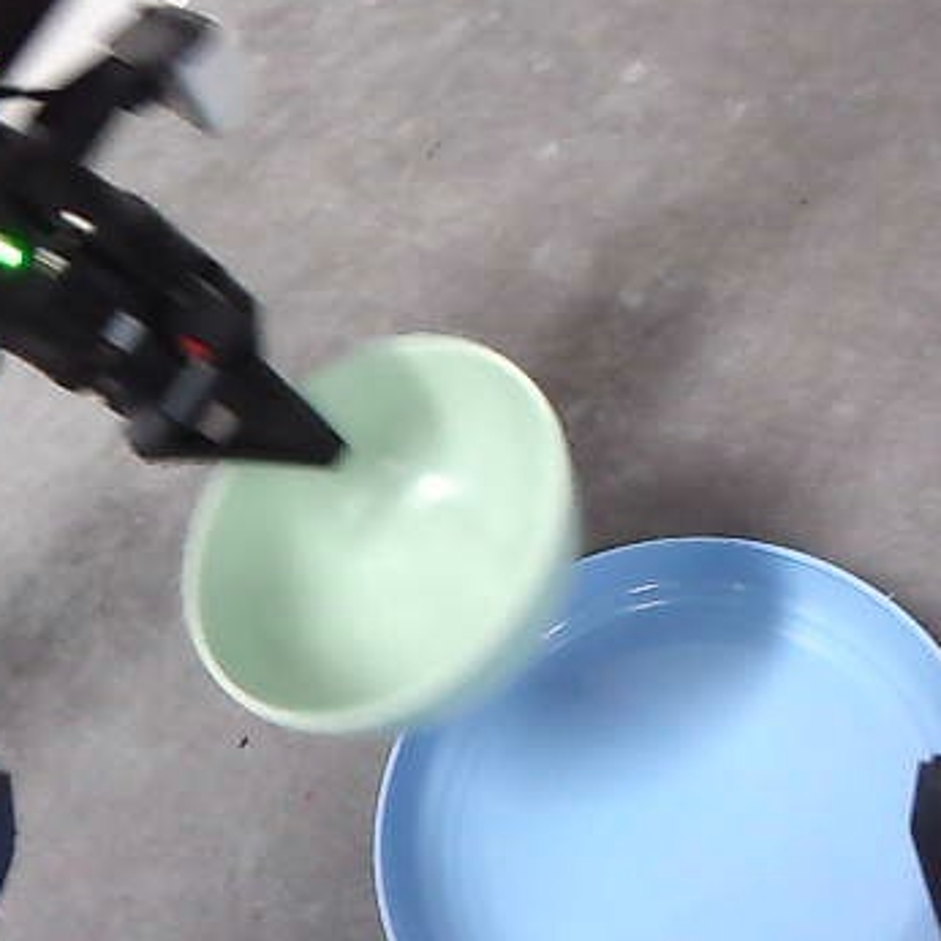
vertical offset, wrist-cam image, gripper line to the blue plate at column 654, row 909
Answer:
down: 18.9 centimetres
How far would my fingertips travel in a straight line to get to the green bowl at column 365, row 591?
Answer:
32.8 centimetres
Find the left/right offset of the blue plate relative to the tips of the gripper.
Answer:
right: 6.0 centimetres
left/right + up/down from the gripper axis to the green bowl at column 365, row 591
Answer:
left: 3.6 centimetres and down: 12.0 centimetres
